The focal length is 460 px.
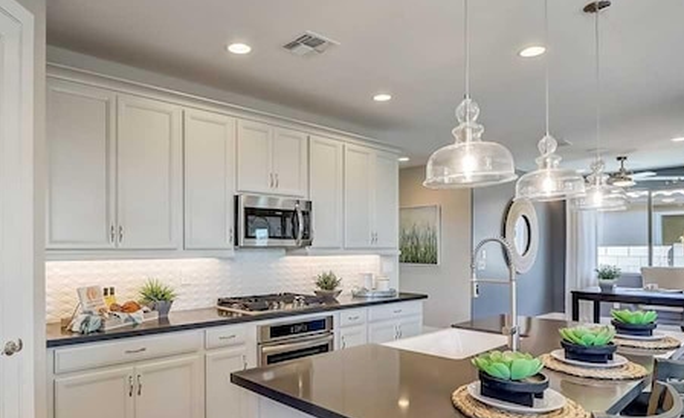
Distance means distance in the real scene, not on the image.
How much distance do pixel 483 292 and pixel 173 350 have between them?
5360mm

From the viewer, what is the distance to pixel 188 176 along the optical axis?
3450 millimetres

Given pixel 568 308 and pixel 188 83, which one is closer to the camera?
pixel 188 83

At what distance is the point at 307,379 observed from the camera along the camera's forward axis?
1806mm

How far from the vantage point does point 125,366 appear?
271 centimetres

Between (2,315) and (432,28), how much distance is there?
2.78 metres

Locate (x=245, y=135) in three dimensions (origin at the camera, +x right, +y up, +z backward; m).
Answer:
(-0.81, 0.61, -3.85)

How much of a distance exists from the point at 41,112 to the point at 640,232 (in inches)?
365

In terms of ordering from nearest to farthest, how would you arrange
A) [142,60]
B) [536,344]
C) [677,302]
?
[536,344]
[142,60]
[677,302]

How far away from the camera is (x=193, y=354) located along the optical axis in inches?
120

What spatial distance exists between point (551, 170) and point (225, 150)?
2.35 m

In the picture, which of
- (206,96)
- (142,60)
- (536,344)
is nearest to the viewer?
(536,344)

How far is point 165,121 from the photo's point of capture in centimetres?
335

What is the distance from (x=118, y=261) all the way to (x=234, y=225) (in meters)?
0.91

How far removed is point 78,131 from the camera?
290cm

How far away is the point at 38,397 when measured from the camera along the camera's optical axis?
2224 mm

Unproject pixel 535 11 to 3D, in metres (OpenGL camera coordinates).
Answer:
(1.07, 1.09, -2.73)

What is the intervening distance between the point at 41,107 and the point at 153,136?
0.91 metres

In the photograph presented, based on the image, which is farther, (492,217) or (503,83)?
(492,217)

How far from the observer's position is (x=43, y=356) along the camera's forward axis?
2.28m

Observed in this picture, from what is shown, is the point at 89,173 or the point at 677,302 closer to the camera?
the point at 89,173

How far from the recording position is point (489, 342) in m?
2.66

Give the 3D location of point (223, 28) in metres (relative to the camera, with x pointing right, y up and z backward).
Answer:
(-0.72, 1.09, -2.86)
